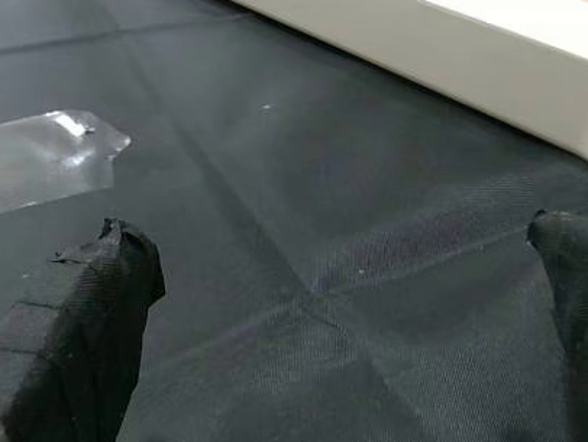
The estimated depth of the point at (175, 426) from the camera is 5 in.
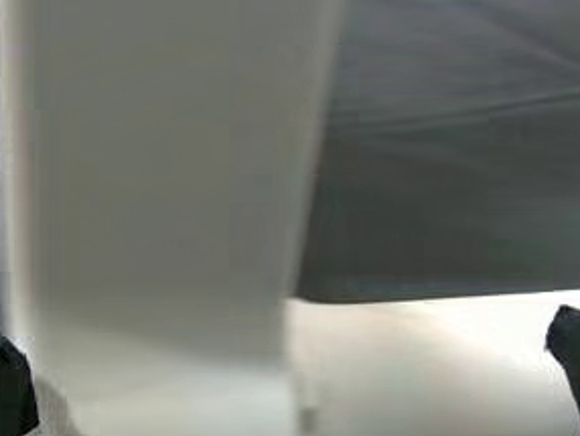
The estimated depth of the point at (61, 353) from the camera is 4 in.
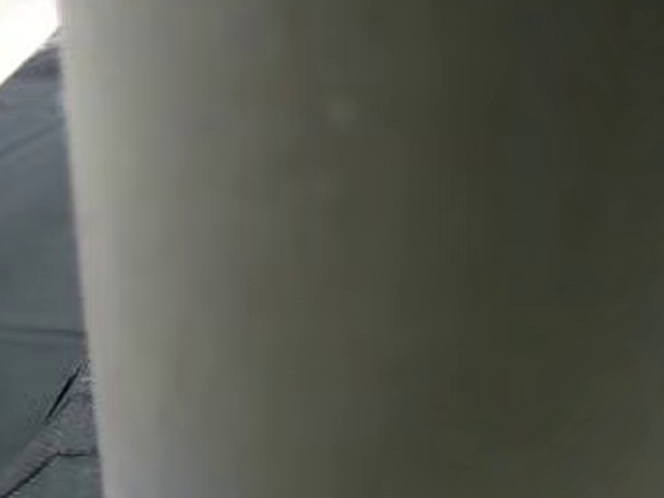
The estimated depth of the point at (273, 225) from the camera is 2 in.
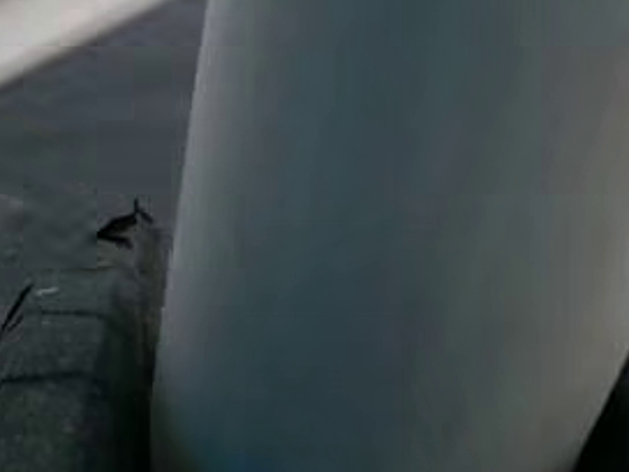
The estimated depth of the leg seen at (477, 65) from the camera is 2 in.
